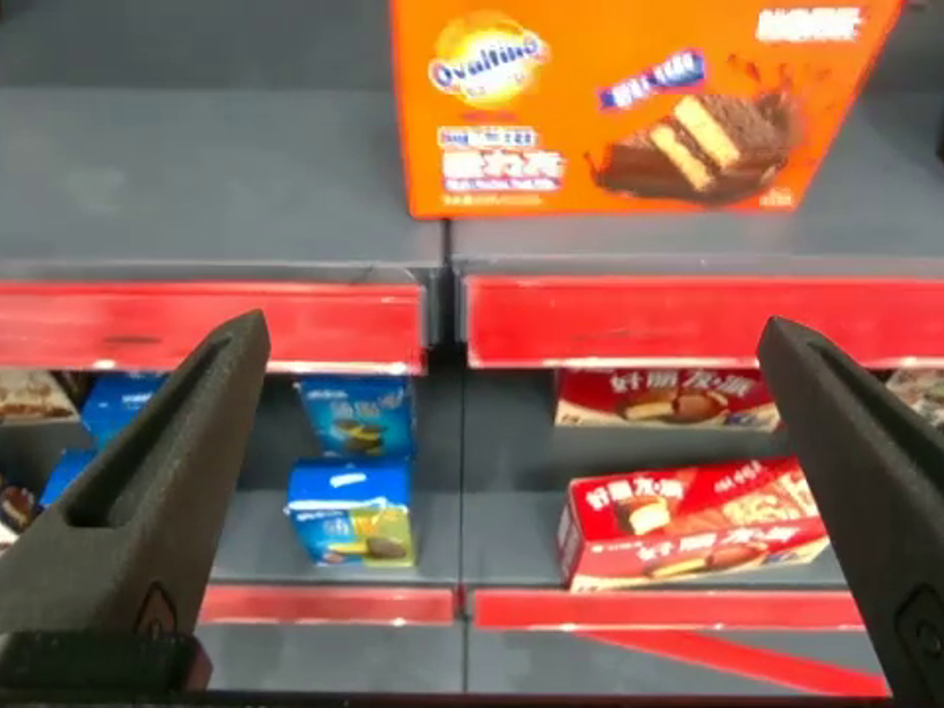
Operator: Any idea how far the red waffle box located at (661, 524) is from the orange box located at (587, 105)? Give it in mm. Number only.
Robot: 374
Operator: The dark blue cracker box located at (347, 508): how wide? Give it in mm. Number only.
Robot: 94
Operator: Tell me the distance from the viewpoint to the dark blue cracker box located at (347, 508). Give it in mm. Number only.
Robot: 499
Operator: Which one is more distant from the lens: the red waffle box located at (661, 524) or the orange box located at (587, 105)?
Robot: red waffle box
